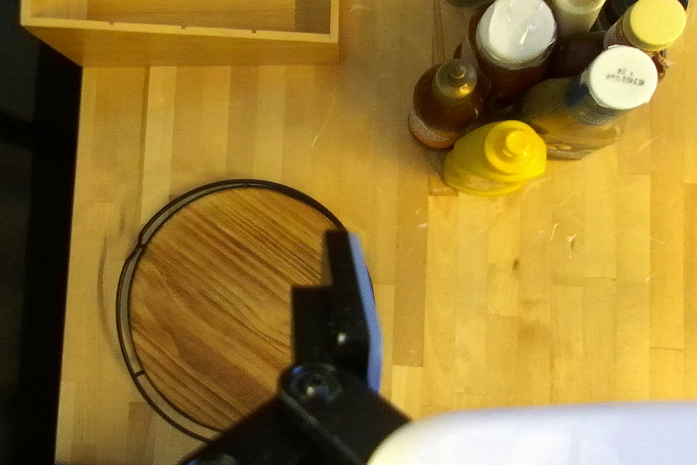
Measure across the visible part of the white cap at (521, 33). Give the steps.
Actual size ~ 5.5 cm
Opposite edges: (486, 9), (548, 52)
Size in the image = sqrt((548 - 486)**2 + (52 - 9)**2) = 75 px
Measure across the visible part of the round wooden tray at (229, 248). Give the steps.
Actual size ~ 24.1 cm
Opposite edges: (165, 417), (260, 180)
Size in the image = sqrt((260 - 165)**2 + (417 - 180)**2) = 255 px
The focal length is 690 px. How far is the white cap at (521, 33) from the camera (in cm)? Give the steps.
Distance = focal length * actual size / size in the image = 690 * 5.5 / 75 = 50.6 cm
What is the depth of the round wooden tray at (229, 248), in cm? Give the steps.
Distance = focal length * actual size / size in the image = 690 * 24.1 / 255 = 65.2 cm
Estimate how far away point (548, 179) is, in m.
0.641
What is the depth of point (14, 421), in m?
0.880
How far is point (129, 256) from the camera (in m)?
0.664
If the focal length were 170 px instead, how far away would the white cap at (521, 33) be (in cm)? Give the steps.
Distance = focal length * actual size / size in the image = 170 * 5.5 / 75 = 12.5 cm
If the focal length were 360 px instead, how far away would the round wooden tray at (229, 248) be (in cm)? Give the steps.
Distance = focal length * actual size / size in the image = 360 * 24.1 / 255 = 34.0 cm
